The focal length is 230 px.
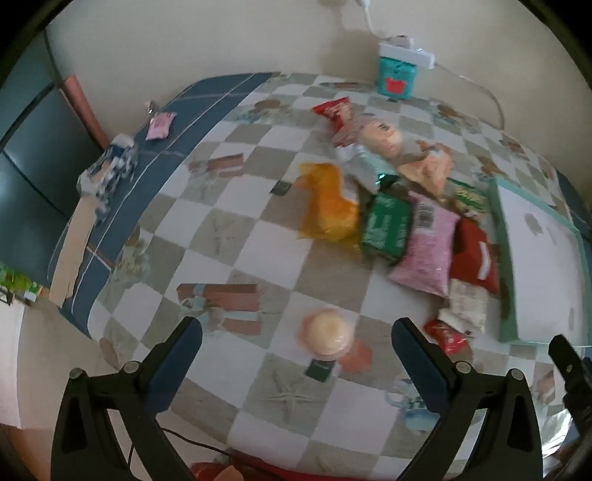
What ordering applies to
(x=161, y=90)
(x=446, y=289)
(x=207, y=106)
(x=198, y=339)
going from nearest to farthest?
(x=198, y=339)
(x=446, y=289)
(x=207, y=106)
(x=161, y=90)

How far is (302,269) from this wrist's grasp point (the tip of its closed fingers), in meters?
0.09

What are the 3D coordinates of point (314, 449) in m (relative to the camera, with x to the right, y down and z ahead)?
(0.017, 0.170, 0.143)

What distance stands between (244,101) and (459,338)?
20.88 inches

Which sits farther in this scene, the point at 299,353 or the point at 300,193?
the point at 300,193

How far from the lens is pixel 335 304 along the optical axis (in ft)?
0.67

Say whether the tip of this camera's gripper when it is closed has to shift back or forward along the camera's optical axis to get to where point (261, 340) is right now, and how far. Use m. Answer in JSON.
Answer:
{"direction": "forward", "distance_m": 0.064}

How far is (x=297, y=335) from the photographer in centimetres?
19.4

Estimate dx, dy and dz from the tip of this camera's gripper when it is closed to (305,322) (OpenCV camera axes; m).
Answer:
(0.010, 0.027, 0.068)

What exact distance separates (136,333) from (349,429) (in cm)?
24.2

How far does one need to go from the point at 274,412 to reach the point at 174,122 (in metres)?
0.55

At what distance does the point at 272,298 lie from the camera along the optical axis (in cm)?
21.2

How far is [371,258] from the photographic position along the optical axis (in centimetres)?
22.0

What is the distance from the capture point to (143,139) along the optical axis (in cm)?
38.6

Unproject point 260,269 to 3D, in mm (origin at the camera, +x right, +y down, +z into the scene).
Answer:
(-35, 15, 226)

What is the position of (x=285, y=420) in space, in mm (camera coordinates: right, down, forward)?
(-8, 144, 158)

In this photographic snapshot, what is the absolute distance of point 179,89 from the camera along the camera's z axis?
1.870 feet

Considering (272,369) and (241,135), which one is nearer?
(272,369)

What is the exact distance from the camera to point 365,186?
223mm

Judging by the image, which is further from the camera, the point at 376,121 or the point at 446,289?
the point at 376,121

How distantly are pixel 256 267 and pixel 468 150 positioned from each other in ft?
1.33

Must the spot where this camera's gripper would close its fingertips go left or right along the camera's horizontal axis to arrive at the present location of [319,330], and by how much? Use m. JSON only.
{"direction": "right", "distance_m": 0.021}

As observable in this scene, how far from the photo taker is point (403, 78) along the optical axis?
1.034ft

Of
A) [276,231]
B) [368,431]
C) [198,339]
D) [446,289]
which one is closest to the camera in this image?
[198,339]

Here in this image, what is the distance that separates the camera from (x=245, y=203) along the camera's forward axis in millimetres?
265

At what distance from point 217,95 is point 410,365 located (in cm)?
60.4

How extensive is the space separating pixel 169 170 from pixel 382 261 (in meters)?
0.34
